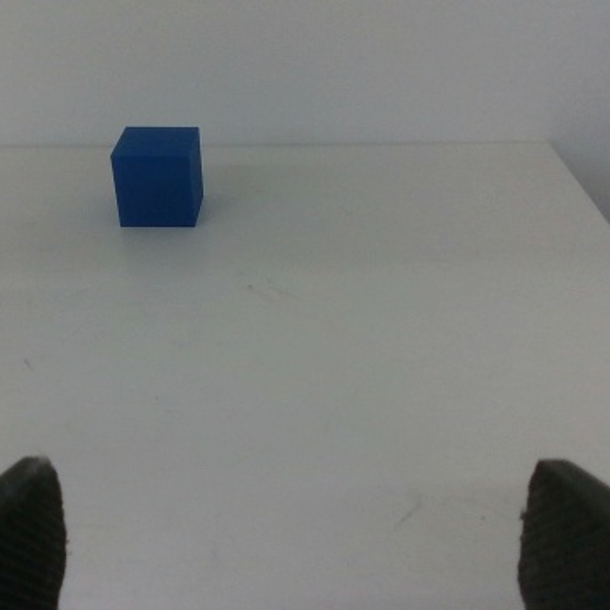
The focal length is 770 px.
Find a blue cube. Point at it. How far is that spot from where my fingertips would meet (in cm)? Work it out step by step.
Where the fingertips would meet: pixel (297, 507), depth ≈ 11.9 cm
Blue cube: pixel (156, 175), depth ≈ 49.8 cm
Forward = object depth - fingertip depth = 49.8 - 11.9 = 37.9 cm
Right of the fingertips ≈ -7.0 cm
Down from the fingertips ≈ -11.5 cm
Total distance = sqrt(forward^2 + right^2 + down^2) = sqrt(37.9^2 + (-7.0)^2 + (-11.5)^2) = 40.2 cm
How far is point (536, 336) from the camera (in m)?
0.409
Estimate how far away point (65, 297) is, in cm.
45.0
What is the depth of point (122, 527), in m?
0.308
